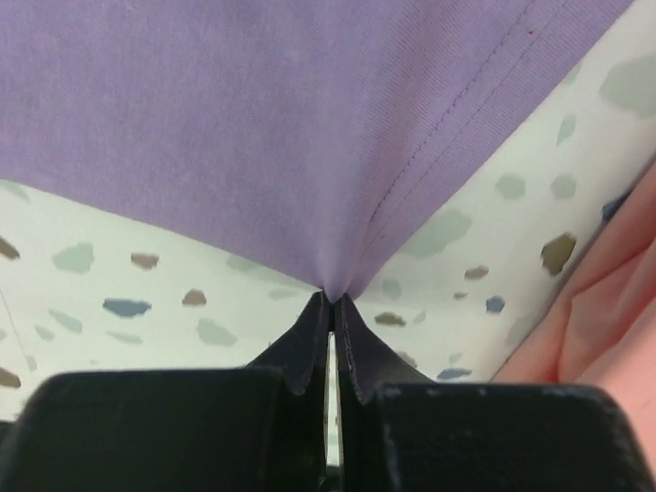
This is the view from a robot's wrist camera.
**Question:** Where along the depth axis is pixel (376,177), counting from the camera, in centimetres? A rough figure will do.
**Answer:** Around 12cm.

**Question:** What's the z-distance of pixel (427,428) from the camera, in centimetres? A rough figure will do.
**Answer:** Around 3cm.

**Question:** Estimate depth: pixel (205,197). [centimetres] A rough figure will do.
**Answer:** Around 13cm.

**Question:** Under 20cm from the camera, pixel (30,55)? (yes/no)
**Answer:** Yes.

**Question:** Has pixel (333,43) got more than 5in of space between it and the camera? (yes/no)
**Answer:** No.

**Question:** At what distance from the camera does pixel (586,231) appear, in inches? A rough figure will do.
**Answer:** Around 5in.

